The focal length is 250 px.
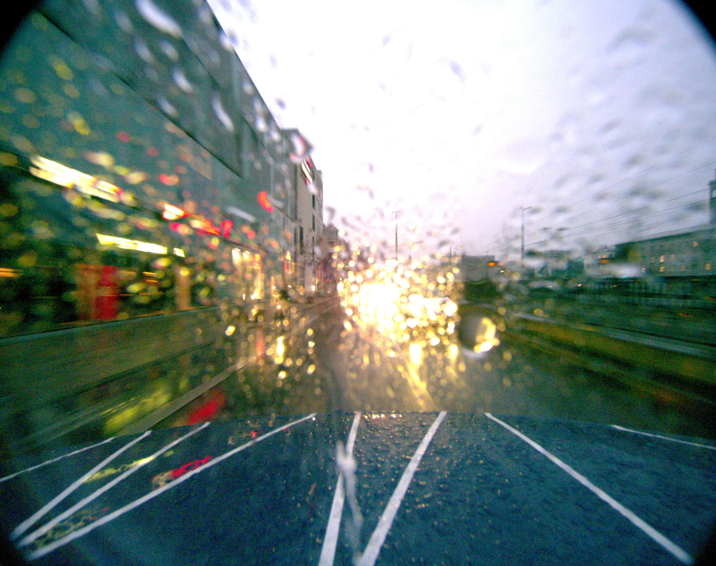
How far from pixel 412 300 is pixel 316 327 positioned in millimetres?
3923

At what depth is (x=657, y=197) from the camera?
983 cm

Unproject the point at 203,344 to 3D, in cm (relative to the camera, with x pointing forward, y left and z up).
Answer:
(740, 458, -172)

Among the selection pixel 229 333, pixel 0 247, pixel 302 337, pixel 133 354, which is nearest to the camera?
pixel 0 247

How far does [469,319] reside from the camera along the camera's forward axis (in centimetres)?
948

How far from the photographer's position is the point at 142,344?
7.27 metres

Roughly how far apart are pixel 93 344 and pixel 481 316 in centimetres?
1220

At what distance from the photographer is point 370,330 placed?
8799 millimetres

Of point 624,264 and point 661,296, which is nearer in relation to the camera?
point 661,296

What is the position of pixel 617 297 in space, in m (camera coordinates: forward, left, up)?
(10.22, -10.50, -0.49)

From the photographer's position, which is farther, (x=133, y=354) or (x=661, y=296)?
(x=661, y=296)

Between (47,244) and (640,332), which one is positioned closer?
(640,332)

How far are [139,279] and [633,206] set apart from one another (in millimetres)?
20489

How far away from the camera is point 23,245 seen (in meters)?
21.8

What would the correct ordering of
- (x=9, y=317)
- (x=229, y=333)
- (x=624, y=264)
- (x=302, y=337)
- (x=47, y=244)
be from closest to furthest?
(x=302, y=337), (x=229, y=333), (x=9, y=317), (x=47, y=244), (x=624, y=264)

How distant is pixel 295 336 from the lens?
8.38 m

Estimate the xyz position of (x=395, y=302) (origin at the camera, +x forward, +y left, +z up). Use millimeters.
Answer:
(12407, -1787, -811)

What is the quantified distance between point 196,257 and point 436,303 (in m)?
12.3

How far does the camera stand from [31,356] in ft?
19.2

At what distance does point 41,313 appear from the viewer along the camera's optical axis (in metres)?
9.42

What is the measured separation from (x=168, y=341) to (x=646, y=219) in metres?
18.2

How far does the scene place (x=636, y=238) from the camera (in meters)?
10.7

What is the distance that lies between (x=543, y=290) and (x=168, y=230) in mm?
14556
